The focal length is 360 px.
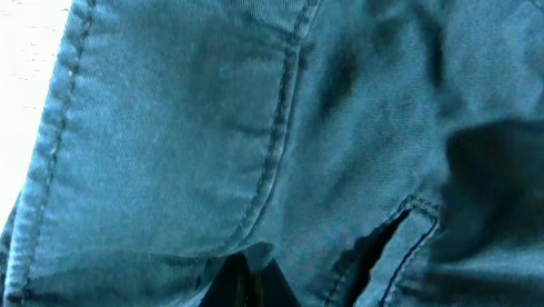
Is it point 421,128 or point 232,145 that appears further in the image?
point 421,128

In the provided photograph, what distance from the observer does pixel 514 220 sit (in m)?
0.138

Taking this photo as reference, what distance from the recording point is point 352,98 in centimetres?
10.5

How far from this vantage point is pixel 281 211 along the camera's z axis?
4.20 inches

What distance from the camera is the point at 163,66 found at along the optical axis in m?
0.083

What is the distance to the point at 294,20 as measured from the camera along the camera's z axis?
91mm

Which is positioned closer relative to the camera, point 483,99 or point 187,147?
point 187,147

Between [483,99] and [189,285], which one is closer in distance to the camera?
[189,285]

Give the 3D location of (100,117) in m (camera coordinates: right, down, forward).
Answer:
(-0.039, -0.008, 0.080)

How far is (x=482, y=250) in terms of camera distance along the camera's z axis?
139mm

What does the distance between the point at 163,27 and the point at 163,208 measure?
4.4 cm

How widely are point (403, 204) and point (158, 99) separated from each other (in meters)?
0.085

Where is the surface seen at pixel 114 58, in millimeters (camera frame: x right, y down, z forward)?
(-35, -21, 78)

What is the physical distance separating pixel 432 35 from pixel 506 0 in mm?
29

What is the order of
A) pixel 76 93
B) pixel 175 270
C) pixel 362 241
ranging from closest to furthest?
pixel 76 93
pixel 175 270
pixel 362 241

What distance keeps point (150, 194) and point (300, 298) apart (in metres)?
0.065

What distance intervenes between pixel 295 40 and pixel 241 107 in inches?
0.88

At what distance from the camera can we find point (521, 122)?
0.434ft

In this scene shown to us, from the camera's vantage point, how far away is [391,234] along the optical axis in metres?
0.125

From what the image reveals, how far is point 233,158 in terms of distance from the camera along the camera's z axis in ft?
0.313

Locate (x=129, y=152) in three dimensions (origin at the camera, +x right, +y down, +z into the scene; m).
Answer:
(-0.034, 0.000, 0.085)

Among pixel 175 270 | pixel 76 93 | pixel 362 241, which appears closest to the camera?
pixel 76 93

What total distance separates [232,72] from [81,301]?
2.77 inches
